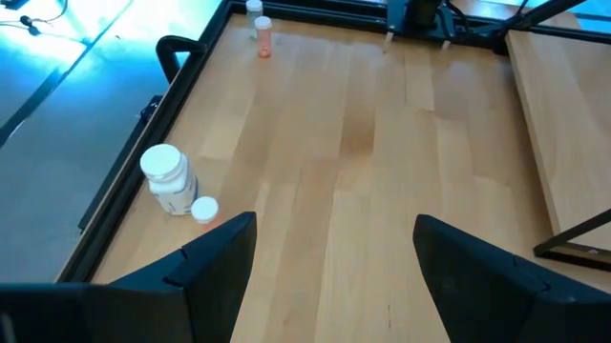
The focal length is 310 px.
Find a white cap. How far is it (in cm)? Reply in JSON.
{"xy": [204, 208], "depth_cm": 30.9}
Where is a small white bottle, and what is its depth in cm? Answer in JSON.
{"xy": [253, 15], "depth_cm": 52.0}
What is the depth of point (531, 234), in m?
0.38
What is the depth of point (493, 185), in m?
0.42
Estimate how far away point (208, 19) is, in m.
0.62
